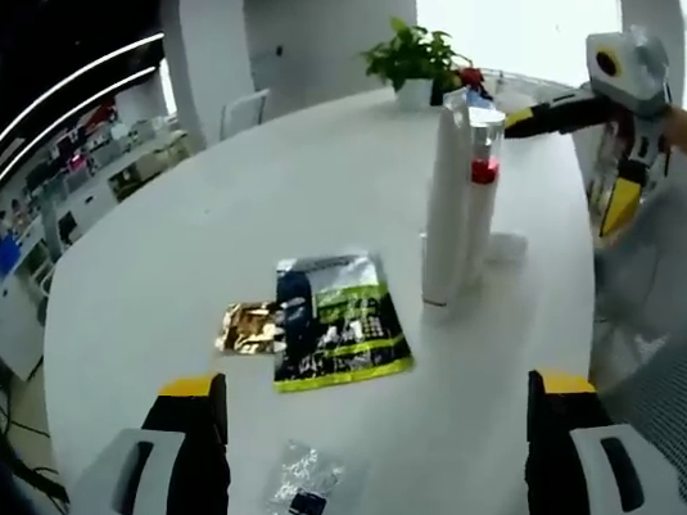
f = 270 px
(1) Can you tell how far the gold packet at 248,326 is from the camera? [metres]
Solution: The gold packet at 248,326 sits about 0.26 metres away.
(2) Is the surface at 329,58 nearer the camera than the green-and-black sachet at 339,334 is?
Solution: No
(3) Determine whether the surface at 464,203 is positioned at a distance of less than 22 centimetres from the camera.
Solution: Yes
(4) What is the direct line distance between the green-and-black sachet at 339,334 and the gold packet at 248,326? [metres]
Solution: Just about 0.10 metres.
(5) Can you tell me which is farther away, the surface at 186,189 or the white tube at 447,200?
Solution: The surface at 186,189, by depth.
